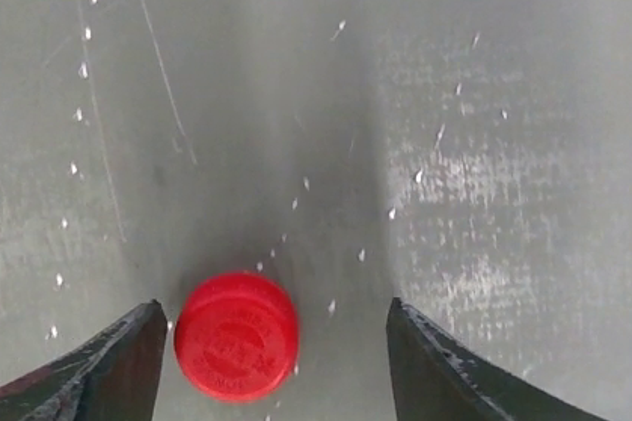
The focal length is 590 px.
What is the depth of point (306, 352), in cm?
15.9
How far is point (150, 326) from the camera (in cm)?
13.3
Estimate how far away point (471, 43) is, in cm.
14.1
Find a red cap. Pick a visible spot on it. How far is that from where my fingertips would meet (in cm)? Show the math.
Where the fingertips would meet: pixel (276, 316), depth ~ 14.9 cm
Red cap: pixel (234, 335), depth ~ 14.5 cm
Ahead = object depth - fingertip depth = 14.5 - 14.9 = -0.4 cm
Right of the fingertips ~ -1.0 cm
Down from the fingertips ~ 0.4 cm
Distance = sqrt(ahead**2 + right**2 + down**2) = sqrt((-0.4)**2 + (-1.0)**2 + 0.4**2) = 1.1 cm
